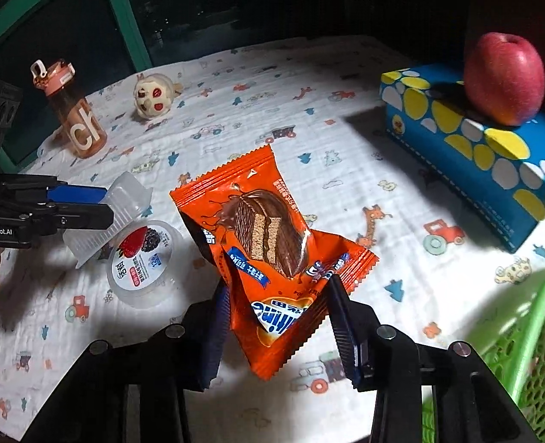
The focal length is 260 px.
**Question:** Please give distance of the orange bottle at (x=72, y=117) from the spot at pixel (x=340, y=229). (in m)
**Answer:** Around 0.506 m.

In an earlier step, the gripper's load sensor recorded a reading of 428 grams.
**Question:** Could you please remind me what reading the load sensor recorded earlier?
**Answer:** The load sensor recorded 428 grams.

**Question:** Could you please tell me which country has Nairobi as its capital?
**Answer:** Kenya

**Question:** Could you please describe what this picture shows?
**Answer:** A black robotic gripper is at an orange snack packet above a table with a patterned cloth, with a small cup, a bottle, a small round toy, a blue dotted box, a red apple and a green basket around it.

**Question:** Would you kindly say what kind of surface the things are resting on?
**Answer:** They are on a surface covered with a white cloth printed with small cartoon pictures such as vehicles and animals.

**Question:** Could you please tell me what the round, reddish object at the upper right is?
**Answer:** It is an apple.

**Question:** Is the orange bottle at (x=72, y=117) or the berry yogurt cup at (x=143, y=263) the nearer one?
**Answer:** The berry yogurt cup.

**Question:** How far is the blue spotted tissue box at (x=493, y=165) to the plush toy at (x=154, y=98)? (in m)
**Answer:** Around 0.512 m.

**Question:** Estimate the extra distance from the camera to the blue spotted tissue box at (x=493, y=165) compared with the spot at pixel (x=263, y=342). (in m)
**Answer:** Around 0.050 m.

